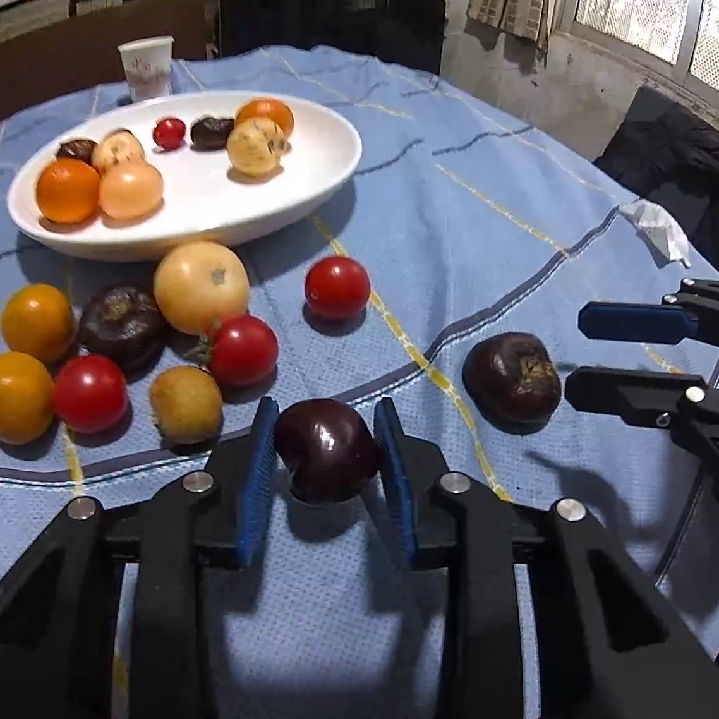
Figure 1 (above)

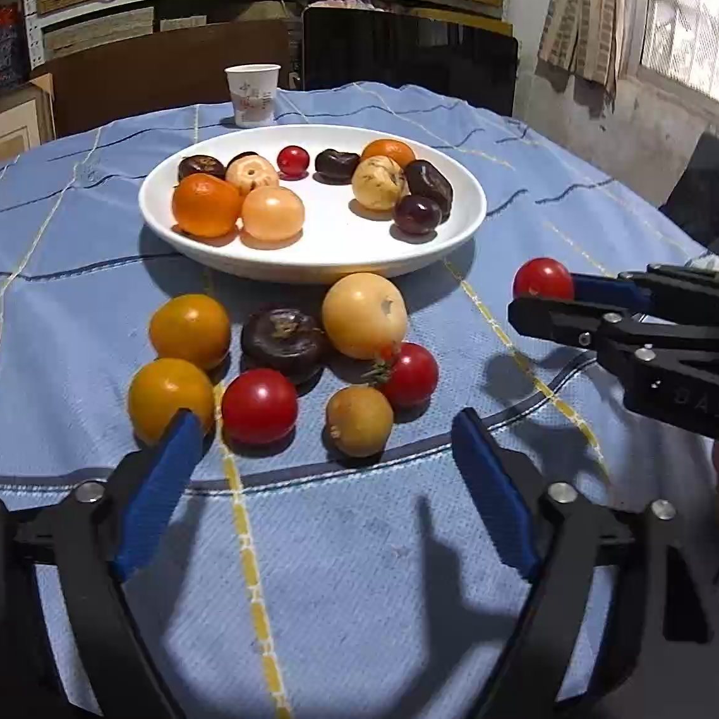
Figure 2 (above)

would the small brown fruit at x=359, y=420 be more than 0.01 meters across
yes
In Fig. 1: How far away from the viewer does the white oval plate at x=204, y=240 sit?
0.166 meters
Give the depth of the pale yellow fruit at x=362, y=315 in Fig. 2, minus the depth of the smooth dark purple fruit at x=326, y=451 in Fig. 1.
0.069 meters
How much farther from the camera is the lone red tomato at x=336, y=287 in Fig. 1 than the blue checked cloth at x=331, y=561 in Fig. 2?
0.049 meters
